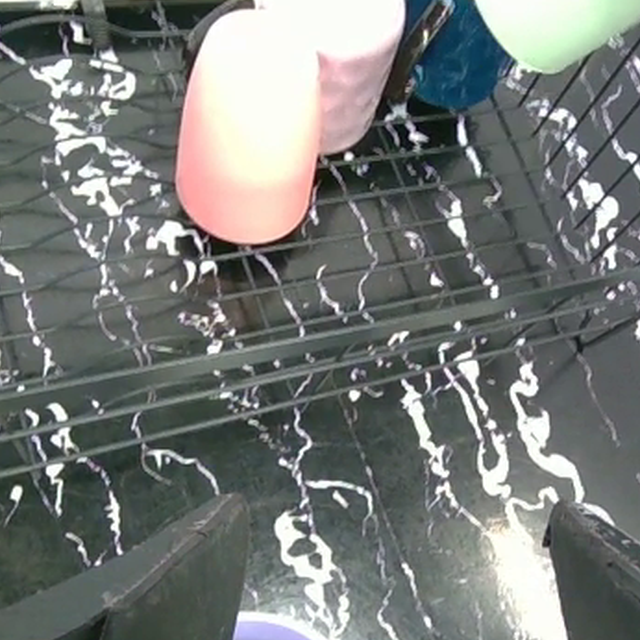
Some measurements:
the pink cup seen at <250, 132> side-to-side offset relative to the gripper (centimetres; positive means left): +7.7
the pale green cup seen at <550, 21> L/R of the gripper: right
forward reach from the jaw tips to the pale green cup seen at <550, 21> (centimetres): 22.6
